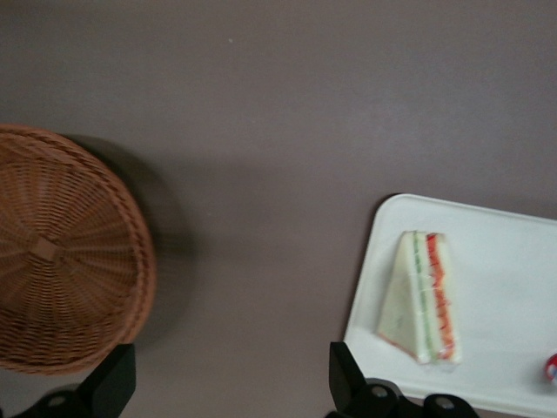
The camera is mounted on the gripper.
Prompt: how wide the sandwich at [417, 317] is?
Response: 0.081 meters

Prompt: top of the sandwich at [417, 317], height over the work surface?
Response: 0.081 meters

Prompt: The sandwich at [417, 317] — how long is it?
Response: 0.144 meters

